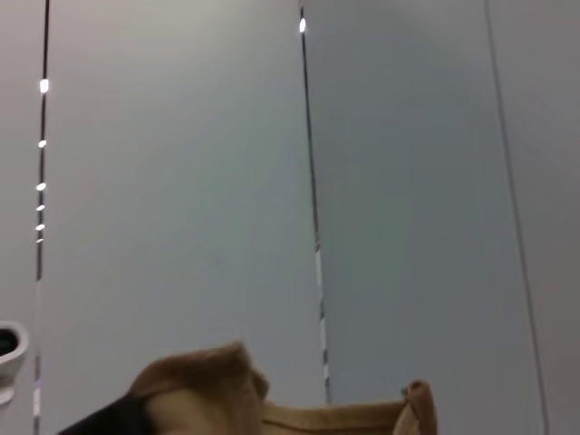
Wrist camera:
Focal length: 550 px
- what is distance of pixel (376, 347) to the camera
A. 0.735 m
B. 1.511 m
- A
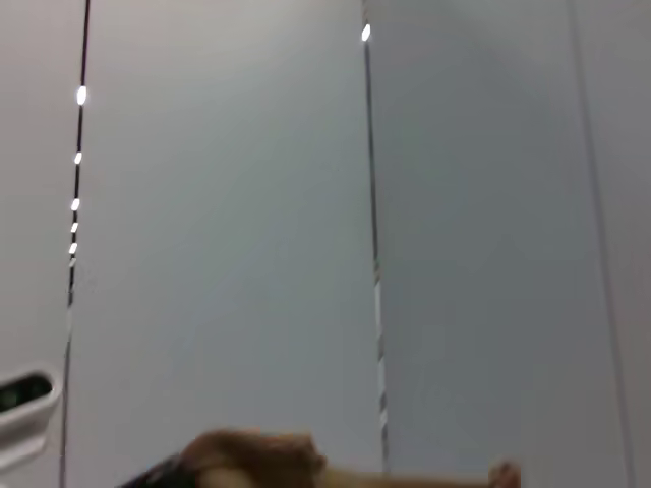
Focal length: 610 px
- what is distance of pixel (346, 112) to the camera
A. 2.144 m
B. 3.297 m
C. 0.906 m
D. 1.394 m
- C
